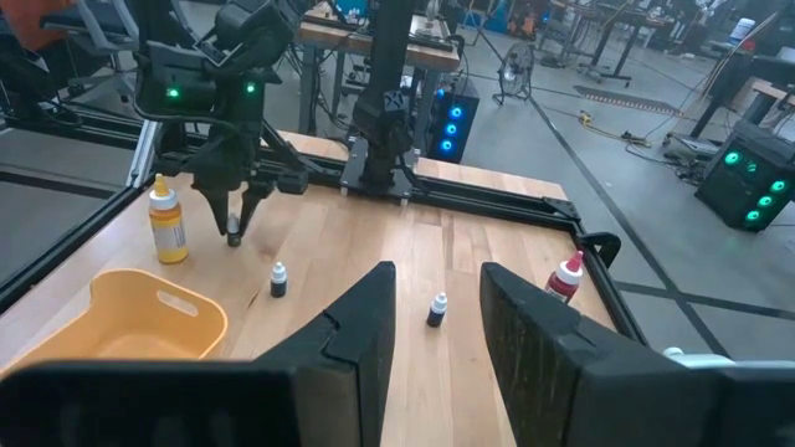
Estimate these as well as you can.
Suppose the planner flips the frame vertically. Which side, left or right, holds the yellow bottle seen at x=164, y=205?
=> Left
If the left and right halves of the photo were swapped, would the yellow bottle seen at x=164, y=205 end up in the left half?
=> No
